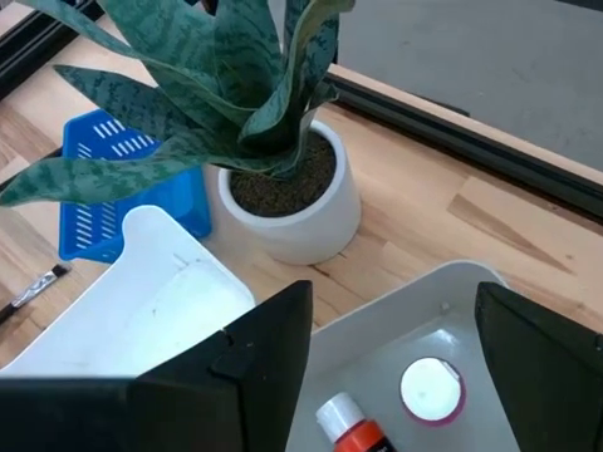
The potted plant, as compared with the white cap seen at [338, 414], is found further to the left in the image.
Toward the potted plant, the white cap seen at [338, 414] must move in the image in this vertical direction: up.
